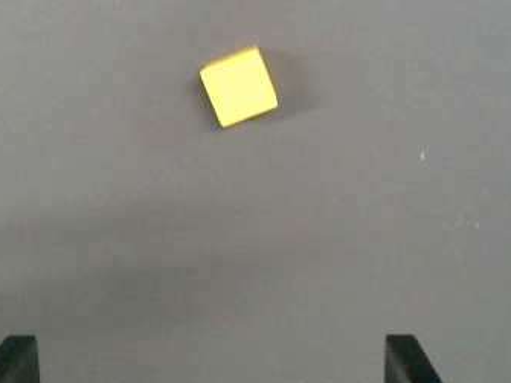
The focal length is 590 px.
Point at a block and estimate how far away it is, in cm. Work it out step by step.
Position in the image: (237, 80)
Opposite edges: (209, 98), (269, 75)
Size in pixels = sqrt((269 - 209)^2 + (98 - 75)^2) = 64 px
Physical size: about 5.3 cm
Distance = focal length * physical size / size in pixels = 590 * 5.3 / 64 = 48.9 cm
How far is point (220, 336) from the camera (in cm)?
59.4
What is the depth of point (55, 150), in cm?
55.7
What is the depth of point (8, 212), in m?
0.57
